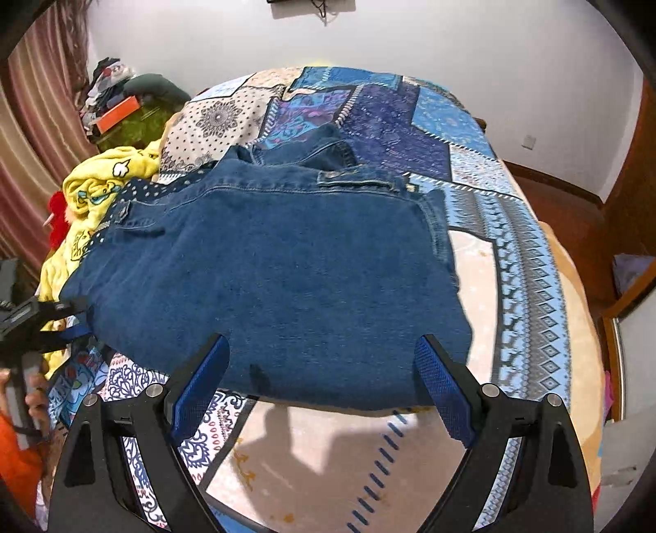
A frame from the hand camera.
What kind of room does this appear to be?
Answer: A bedroom
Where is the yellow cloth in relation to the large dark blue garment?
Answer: The yellow cloth is next to the dark blue garment, on its left.
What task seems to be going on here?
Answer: Folding or arranging clothes
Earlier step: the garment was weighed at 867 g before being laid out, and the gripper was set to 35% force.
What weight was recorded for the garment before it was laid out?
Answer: 867 g
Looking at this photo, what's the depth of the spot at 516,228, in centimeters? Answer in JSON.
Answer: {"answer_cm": 22.8}
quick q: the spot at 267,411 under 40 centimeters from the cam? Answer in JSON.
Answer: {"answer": true}
